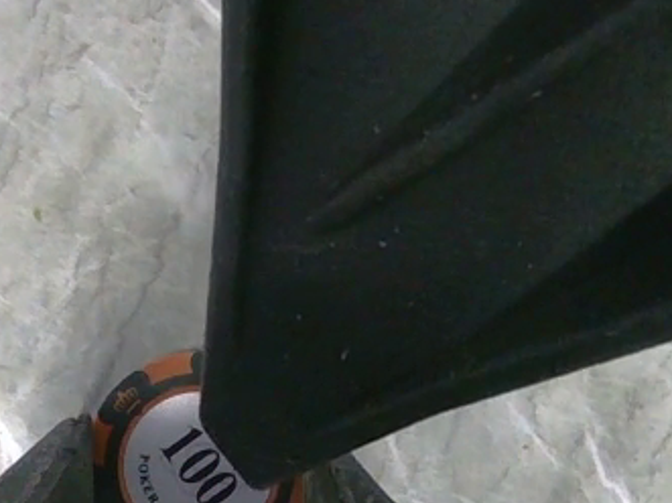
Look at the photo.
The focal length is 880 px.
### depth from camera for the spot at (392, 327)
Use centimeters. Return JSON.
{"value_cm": 9.1}

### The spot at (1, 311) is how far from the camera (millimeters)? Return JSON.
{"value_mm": 147}

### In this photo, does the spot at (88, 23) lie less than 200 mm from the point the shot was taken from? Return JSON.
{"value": true}

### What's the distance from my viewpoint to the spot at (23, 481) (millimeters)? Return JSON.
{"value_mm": 108}

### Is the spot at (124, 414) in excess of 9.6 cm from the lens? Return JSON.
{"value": true}

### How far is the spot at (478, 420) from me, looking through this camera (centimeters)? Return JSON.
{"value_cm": 16.5}

